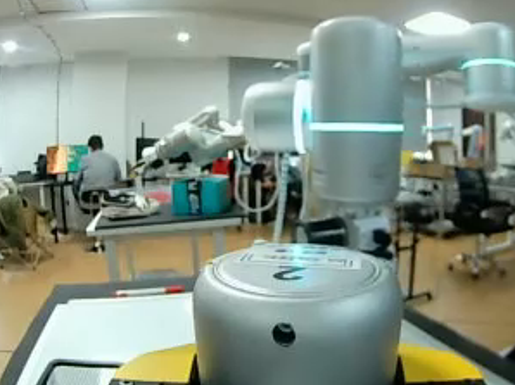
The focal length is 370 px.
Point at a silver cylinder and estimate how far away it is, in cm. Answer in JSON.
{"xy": [355, 49], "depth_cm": 33.1}
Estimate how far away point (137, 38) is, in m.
4.011
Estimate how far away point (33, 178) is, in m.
3.859
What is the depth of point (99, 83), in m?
4.331
